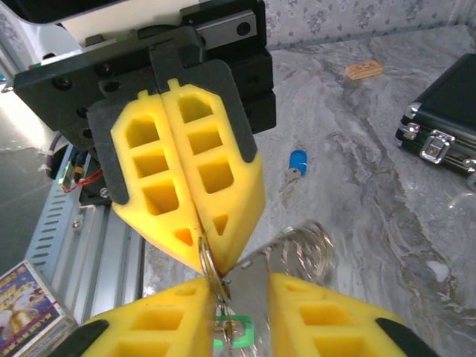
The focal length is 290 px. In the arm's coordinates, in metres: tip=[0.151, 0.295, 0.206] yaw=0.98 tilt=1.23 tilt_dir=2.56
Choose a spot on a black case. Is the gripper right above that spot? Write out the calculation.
Black case: at (436, 128)
Where the gripper would land: (242, 288)
Offset right in the picture ~ 0.228 m
Offset up in the picture ~ 0.237 m
Picture right, in the arm's axes = (cos(yaw), sin(yaw)) = (cos(0.98), sin(0.98)) = (0.557, 0.830)
Picture up, in the arm's axes = (-sin(yaw), cos(yaw)) = (-0.830, 0.557)
Move = offset right * picture right + offset up * picture up = 0.228 * (0.557, 0.830) + 0.237 * (-0.830, 0.557) = (-0.070, 0.321) m
Target = tip + move = (0.151, 0.295) + (-0.070, 0.321) = (0.081, 0.616) m
Length of the move = sqrt((-0.070)**2 + 0.321**2) = 0.329 m
Lined up (within 0.02 m)? 0.329 >= 0.02, so no
